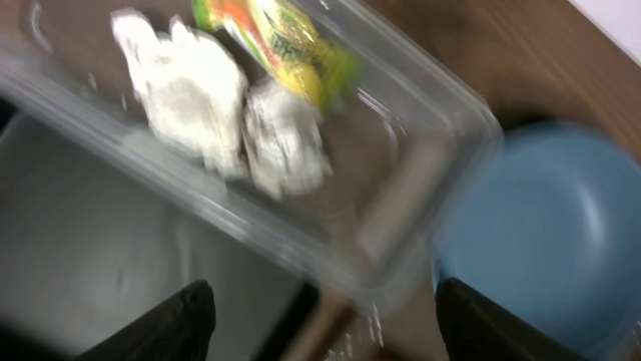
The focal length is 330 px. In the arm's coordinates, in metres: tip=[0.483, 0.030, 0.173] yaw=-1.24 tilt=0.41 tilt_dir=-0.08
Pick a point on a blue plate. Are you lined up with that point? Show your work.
Blue plate: at (539, 242)
Spot straight below the gripper: (284, 204)
Offset right in the picture: about 0.241 m
Offset up in the picture: about -0.040 m
Picture right, in the arm's axes = (cos(yaw), sin(yaw)) = (cos(-1.24), sin(-1.24)) = (0.325, -0.946)
Picture up, in the arm's axes = (-sin(yaw), cos(yaw)) = (0.946, 0.325)
Move = offset right * picture right + offset up * picture up = 0.241 * (0.325, -0.946) + (-0.040) * (0.946, 0.325) = (0.040, -0.241) m
Target = tip + move = (0.483, 0.030) + (0.040, -0.241) = (0.523, -0.211) m
Distance to move = sqrt(0.040^2 + (-0.241)^2) = 0.244 m
Lined up (within 0.02 m)? 0.244 >= 0.02, so no
